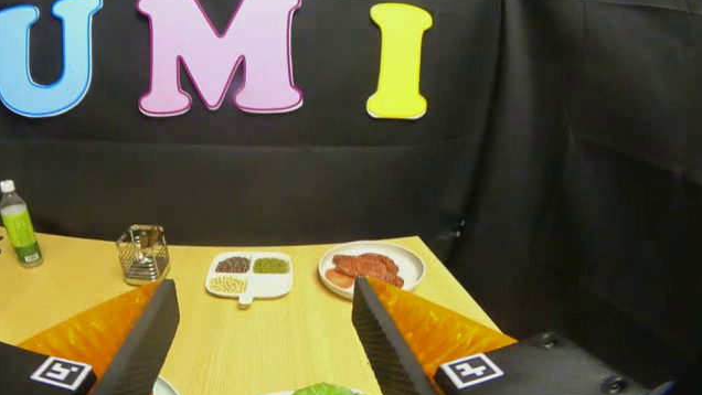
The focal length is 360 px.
How far from the camera would you say the green bottle seen at x=20, y=225 is? Measure in centimeters.
50.9
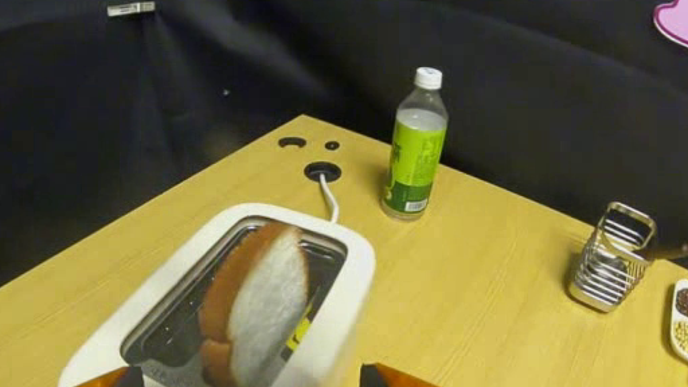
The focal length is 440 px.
How far from the camera would you say the green-labelled bottle seen at x=417, y=149 is? Measure in centimeters.
53.0
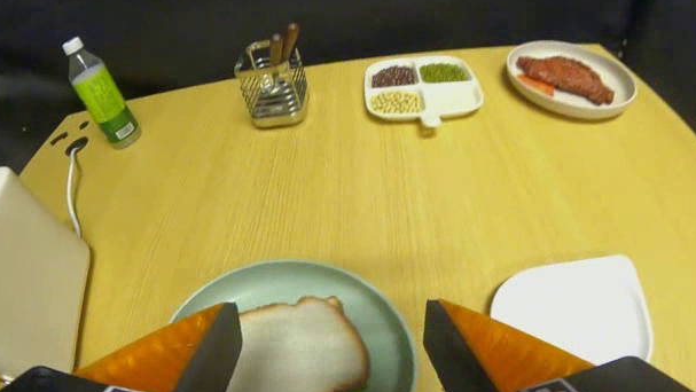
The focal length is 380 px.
How far from the camera would you say the wooden desk seen at x=417, y=196 is? Measure in centimeters.
37.8
